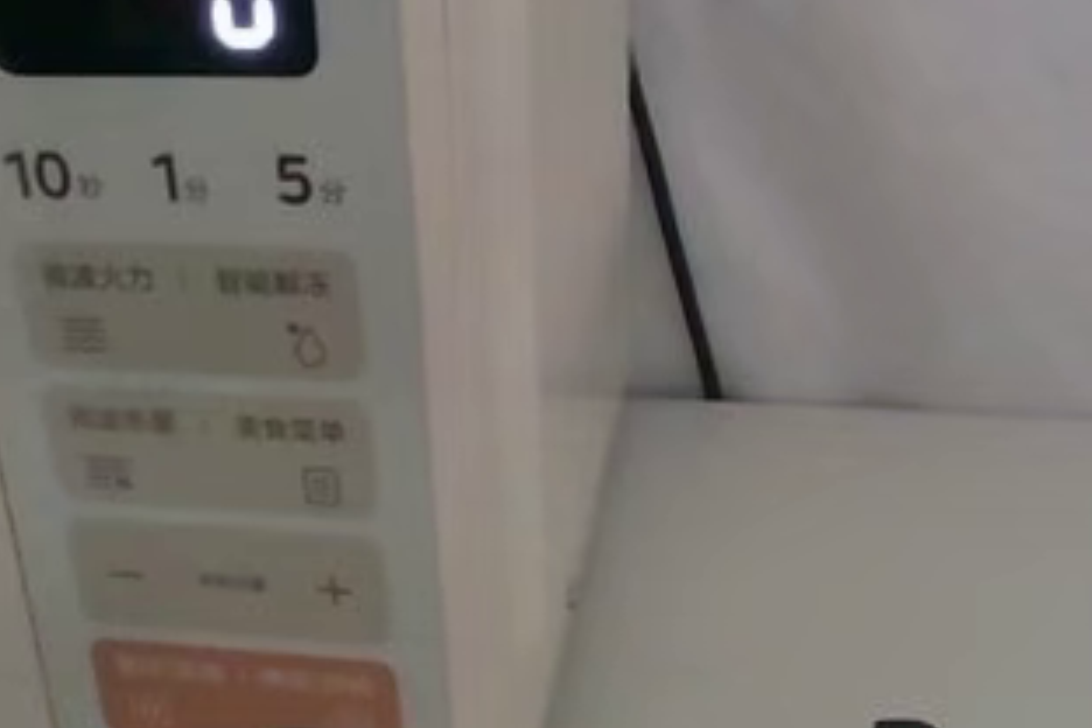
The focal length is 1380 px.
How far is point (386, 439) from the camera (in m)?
0.228
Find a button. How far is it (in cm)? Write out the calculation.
Position in the image: (183, 691)
Opposite edges: (96, 684), (399, 713)
Size in pixels = √((399 − 96)² + (713 − 684)²) = 304 px
True size ≈ 5.9 cm
Depth = focal length × true size ÷ size in pixels = 1380 × 5.9 ÷ 304 = 26.8 cm
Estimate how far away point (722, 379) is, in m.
0.550
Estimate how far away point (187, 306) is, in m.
0.223
